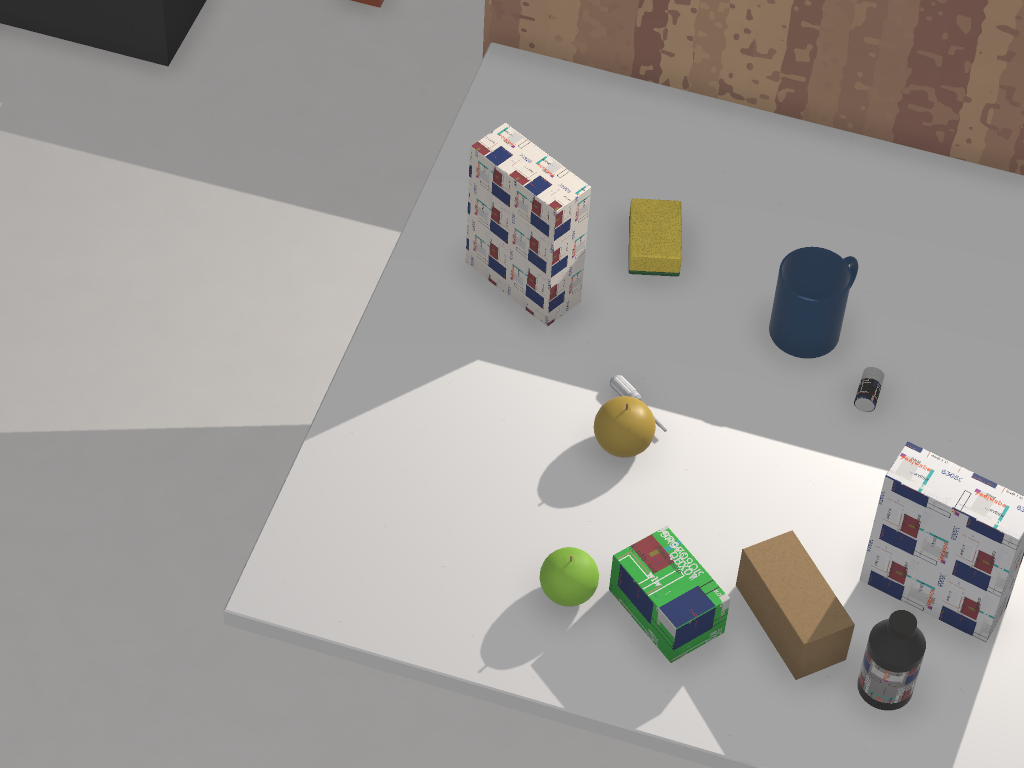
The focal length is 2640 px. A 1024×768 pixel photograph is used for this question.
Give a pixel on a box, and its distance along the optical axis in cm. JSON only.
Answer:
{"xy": [669, 594], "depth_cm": 288.0}

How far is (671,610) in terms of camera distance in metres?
2.87

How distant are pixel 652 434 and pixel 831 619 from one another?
33.0cm

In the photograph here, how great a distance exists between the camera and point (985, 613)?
2.90 metres

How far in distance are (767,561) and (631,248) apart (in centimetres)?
51.0

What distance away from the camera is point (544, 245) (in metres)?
3.10

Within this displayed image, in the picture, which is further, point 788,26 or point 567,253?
point 788,26

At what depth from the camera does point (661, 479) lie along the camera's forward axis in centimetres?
306.4

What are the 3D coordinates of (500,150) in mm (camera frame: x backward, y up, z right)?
(-3099, 274, -13)

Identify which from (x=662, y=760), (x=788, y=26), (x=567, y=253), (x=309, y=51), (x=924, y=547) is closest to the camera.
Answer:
(x=924, y=547)

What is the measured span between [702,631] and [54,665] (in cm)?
131.4

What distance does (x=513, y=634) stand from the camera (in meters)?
2.92

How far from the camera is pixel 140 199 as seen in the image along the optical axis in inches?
175.14

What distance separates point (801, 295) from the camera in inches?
126.91

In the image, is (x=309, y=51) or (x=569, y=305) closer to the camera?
(x=569, y=305)

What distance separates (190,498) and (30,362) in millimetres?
379

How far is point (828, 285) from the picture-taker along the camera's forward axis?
3.20 m

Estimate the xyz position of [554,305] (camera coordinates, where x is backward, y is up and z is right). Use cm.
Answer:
(-318.1, 9.5, 5.1)
